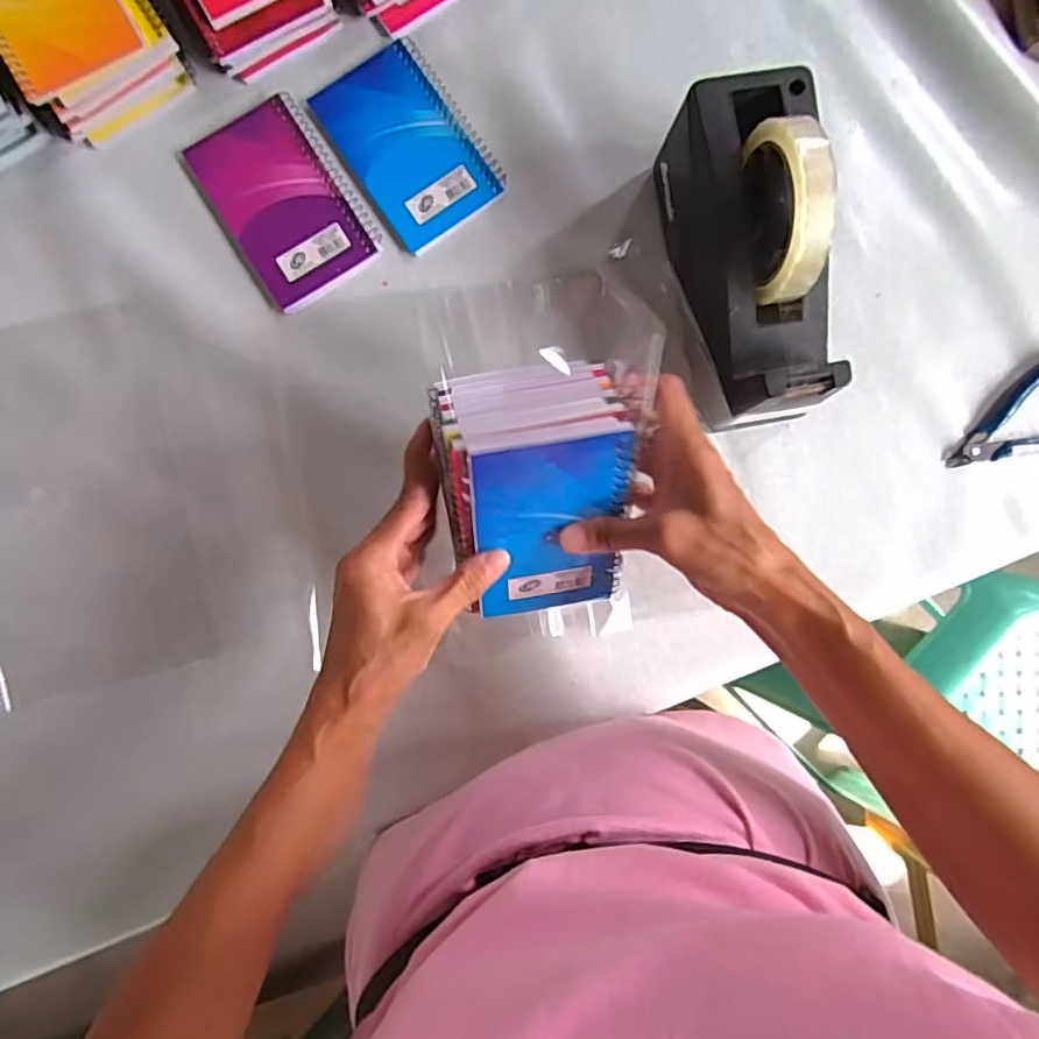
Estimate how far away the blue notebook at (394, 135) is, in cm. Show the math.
Edge pixels: (351, 69), (459, 226)
Actual size ≈ 13.5 cm
Apparent size = √((459 − 351)² + (226 − 69)²) = 191 px
Focal length ≈ 650 px
Depth = focal length × actual size / apparent size = 650 × 13.5 / 191 = 45.9 cm
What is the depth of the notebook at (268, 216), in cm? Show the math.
Edge pixels: (228, 121), (335, 285)
Actual size ≈ 13.7 cm
Apparent size = √((335 − 228)² + (285 − 121)²) = 196 px
Depth = focal length × actual size / apparent size = 650 × 13.7 / 196 = 45.4 cm
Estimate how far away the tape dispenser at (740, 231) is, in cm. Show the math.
Edge pixels: (727, 75), (770, 415)
Actual size ≈ 21.9 cm
Apparent size = √((770 − 727)² + (415 − 75)²) = 343 px
Depth = focal length × actual size / apparent size = 650 × 21.9 / 343 = 41.5 cm
